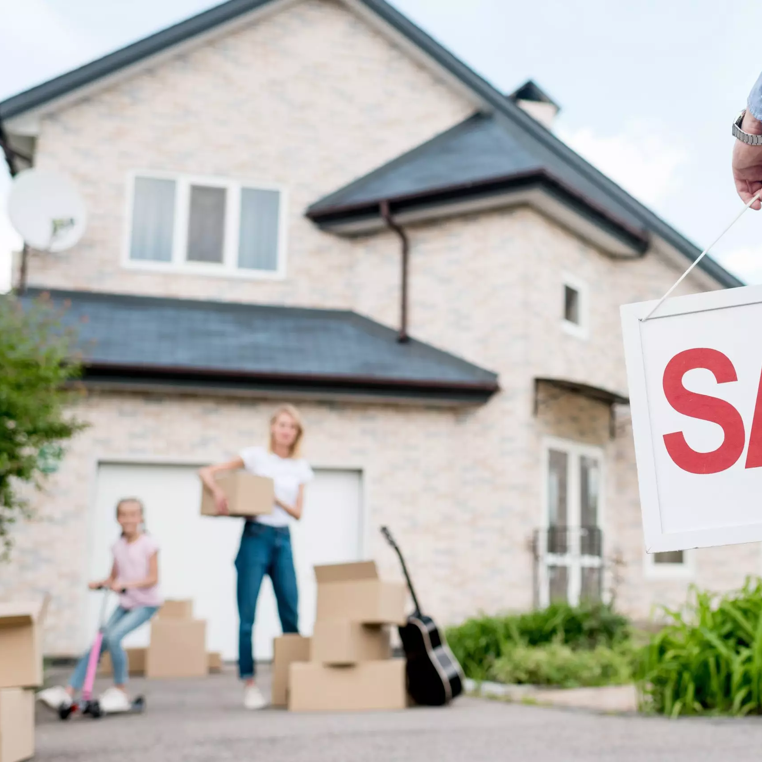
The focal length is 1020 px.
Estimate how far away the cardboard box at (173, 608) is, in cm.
1064.1
